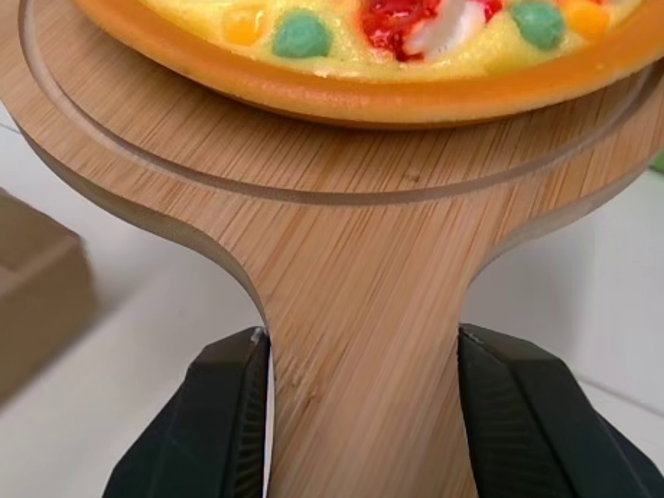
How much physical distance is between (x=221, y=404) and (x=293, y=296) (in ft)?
0.119

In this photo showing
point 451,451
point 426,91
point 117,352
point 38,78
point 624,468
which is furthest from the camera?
point 117,352

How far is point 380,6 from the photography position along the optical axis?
0.381 ft

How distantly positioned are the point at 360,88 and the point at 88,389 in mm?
168

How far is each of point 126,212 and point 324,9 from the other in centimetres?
6.0

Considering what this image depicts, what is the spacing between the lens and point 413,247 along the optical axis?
0.110m

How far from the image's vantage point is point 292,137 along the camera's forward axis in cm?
12.4

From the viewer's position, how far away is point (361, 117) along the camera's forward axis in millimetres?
108

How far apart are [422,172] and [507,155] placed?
1.9cm

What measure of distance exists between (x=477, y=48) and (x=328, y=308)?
6.0 cm

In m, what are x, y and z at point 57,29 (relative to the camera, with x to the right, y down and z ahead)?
(-0.071, -0.056, 0.147)

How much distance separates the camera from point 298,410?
0.294ft

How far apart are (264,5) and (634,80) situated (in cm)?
8.8

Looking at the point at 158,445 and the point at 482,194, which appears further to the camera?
the point at 482,194

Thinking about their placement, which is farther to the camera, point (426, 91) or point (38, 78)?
point (38, 78)

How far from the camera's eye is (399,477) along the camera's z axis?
0.084 metres

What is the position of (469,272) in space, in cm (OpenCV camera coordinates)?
(2.6, 0.5, 10.7)

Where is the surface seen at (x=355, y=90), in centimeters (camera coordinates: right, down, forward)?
(0.4, -2.9, 10.8)

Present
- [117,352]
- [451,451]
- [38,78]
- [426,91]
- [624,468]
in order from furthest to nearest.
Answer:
[117,352] > [38,78] > [426,91] > [451,451] > [624,468]

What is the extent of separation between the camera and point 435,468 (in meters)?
0.085

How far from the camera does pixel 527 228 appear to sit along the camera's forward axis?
11.8cm

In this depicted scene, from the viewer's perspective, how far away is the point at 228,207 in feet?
0.381

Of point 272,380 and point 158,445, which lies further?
point 272,380
